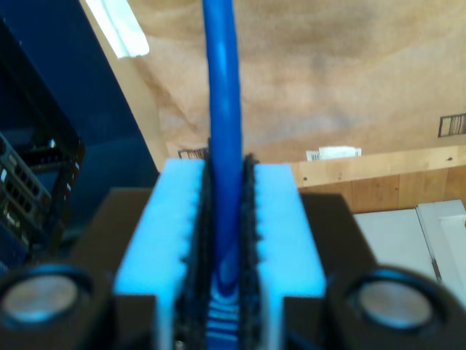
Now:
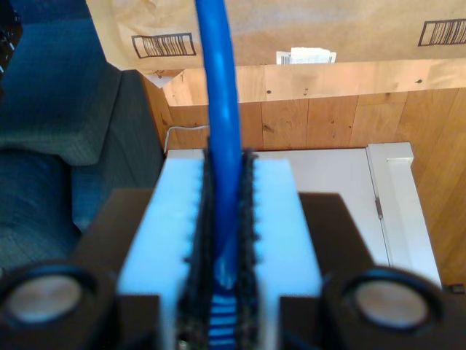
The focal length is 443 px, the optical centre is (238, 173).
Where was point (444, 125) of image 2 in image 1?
out of view
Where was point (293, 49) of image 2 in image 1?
[320, 148]
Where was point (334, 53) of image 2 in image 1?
[359, 149]
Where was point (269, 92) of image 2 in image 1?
[305, 179]
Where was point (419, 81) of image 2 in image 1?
[450, 158]
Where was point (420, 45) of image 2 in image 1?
[440, 136]
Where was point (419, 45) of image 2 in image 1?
[439, 136]
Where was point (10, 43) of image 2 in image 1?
[75, 163]
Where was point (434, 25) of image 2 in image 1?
[450, 119]
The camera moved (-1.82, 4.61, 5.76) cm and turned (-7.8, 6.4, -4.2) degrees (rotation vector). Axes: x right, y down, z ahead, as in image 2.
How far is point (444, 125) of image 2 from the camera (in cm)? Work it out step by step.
Same point in image 1: out of view, so can't triangulate
Depth ~ 197.2 cm
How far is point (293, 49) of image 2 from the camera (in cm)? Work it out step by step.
Same point in image 1: (320, 148)
Lens distortion: small
Without the rotation = (320, 148) rotated by (7.8, -6.4, 4.2) degrees = (274, 92)
Shift in y = 92 - 49 = 43 px
Pixels from centre = 92 - 173 = -81 px
Depth = (focal length * move down - pixels from centre * move ahead) / shift = (443 * 4.61 - (-81) * 5.76) / 43 = (2042.23 - (-466.56)) / 43 = 2508.79 / 43 = 58.3 cm
